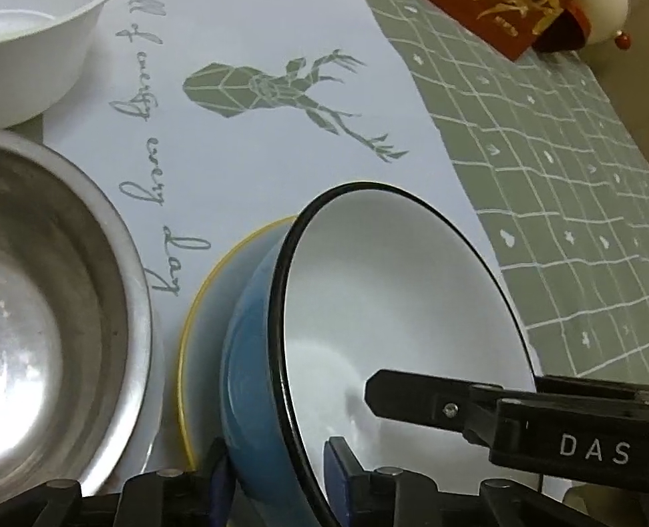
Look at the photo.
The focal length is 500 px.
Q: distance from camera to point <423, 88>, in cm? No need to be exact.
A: 43
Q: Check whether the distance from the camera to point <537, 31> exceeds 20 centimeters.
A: yes
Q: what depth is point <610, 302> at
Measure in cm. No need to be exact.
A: 44
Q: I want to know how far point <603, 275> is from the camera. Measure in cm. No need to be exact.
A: 45
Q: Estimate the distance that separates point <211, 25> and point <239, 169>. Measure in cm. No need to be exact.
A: 14
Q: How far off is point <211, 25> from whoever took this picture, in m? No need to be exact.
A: 0.34
